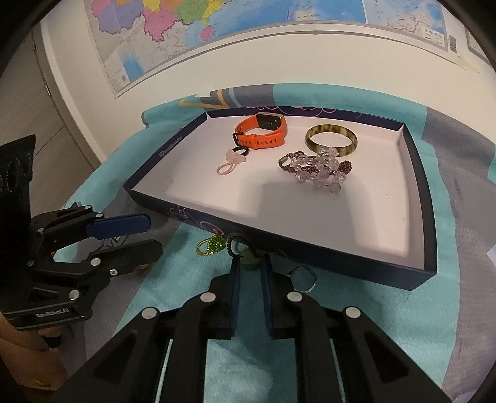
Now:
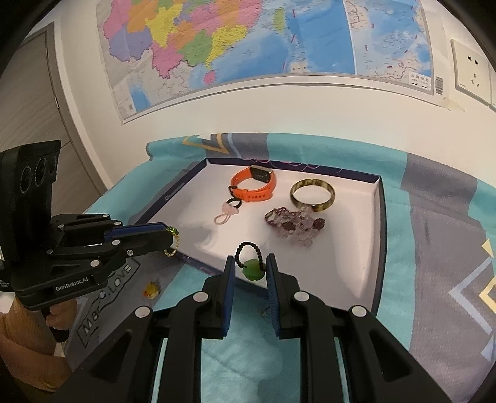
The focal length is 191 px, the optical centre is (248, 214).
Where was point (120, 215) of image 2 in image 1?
[110, 184]
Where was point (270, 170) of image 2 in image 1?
[280, 116]
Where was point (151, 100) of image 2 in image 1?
[145, 66]
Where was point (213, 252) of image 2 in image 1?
[216, 205]
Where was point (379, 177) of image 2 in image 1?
[403, 124]
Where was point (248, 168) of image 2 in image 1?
[254, 116]
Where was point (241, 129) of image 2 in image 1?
[243, 82]
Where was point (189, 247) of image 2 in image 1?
[187, 201]
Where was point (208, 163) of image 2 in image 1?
[208, 117]
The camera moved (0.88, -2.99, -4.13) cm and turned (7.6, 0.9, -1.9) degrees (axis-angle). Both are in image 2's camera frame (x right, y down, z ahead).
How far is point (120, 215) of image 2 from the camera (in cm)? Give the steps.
Same point in image 1: (110, 184)
Lens distortion: too large to triangulate
Depth ~ 32.0 cm
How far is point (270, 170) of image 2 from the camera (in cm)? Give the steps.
Same point in image 1: (280, 116)
Lens distortion: too large to triangulate
Depth ~ 27.1 cm
